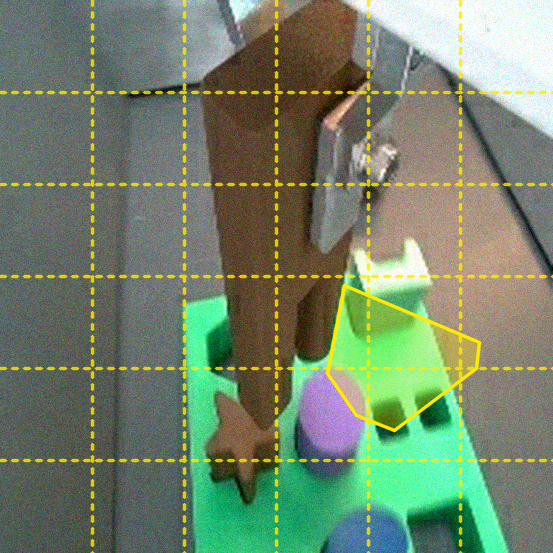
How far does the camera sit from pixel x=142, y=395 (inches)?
16.0
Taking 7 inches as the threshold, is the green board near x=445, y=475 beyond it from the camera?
Yes.
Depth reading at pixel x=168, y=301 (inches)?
18.0
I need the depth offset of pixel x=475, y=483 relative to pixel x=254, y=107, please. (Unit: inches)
8.3
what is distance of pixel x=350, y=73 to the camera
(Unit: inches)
5.0
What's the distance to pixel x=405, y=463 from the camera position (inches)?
13.0
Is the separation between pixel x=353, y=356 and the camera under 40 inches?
Yes.
